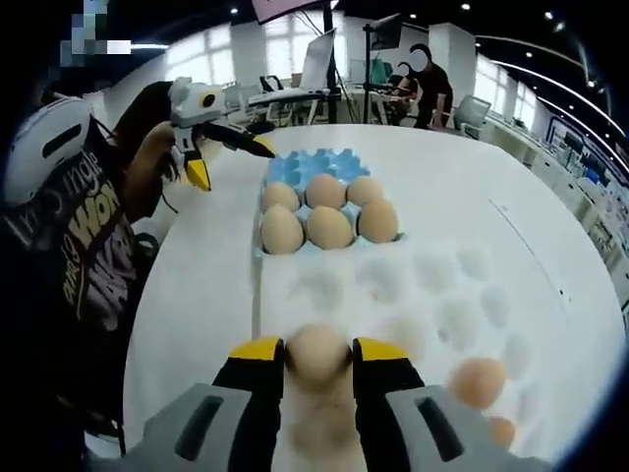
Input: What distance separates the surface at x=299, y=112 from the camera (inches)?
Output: 75.9 in
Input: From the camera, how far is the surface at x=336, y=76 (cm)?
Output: 62.6 cm
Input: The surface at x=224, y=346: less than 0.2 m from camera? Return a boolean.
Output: true
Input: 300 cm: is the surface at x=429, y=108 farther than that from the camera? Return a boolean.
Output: false
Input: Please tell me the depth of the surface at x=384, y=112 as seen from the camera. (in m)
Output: 1.835 m
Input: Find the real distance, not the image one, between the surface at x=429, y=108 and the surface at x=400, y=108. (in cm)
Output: 43.5 cm
